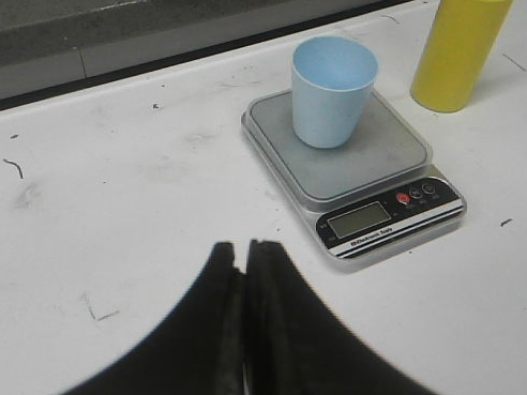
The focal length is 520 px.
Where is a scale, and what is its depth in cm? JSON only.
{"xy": [372, 197], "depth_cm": 47.4}
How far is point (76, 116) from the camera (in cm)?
56.6
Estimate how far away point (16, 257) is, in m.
0.447
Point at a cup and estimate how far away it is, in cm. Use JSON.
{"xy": [333, 66], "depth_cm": 48.0}
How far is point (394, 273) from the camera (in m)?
0.448
